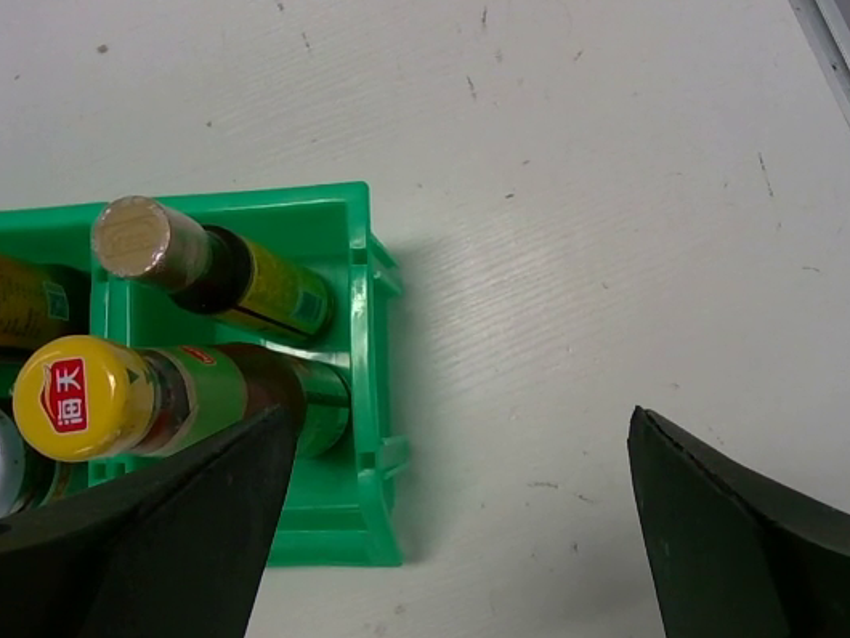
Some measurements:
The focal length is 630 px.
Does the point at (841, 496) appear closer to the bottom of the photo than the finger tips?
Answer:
Yes.
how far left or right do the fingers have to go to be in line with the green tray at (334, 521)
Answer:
Roughly 7.1 centimeters left.
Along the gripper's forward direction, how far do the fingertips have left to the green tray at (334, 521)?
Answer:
Close to 5.2 centimeters.
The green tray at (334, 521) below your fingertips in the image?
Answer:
Yes.
